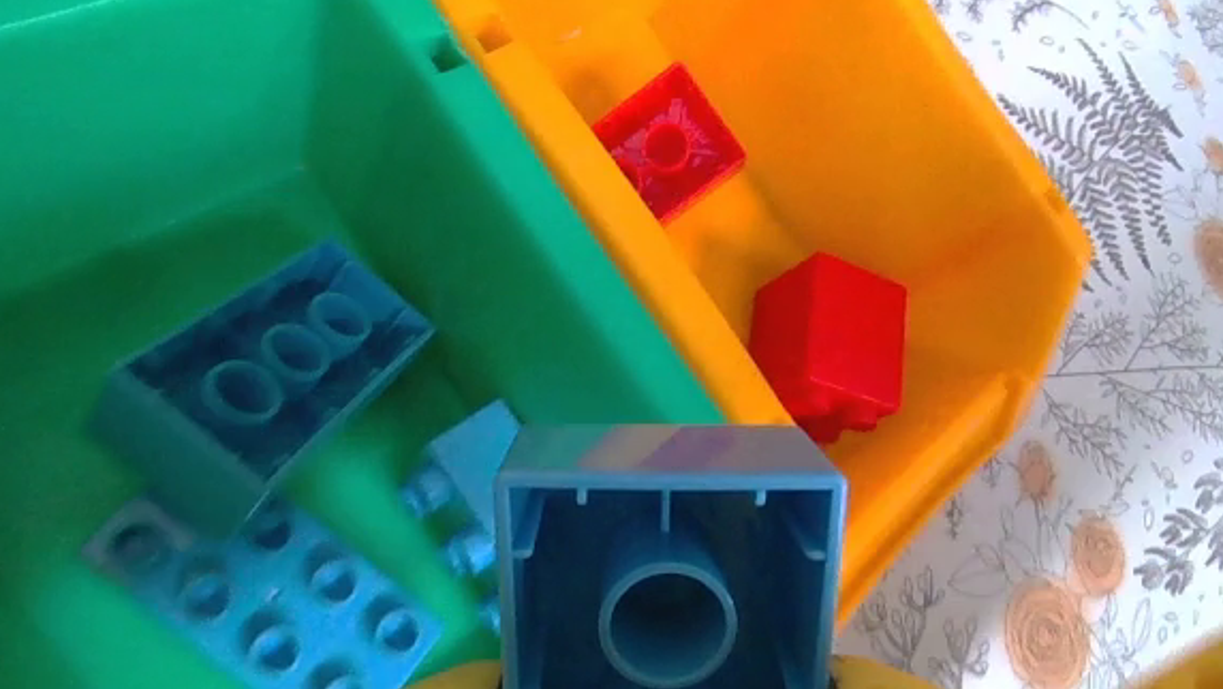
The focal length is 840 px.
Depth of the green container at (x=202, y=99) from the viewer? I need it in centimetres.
15.1 centimetres

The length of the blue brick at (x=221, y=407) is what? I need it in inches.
2.4 inches

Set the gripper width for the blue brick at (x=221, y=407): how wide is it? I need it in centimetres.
3.0 centimetres

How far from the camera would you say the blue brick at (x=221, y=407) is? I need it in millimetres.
142 millimetres

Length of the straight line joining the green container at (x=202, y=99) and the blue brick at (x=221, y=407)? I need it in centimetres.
5.8 centimetres

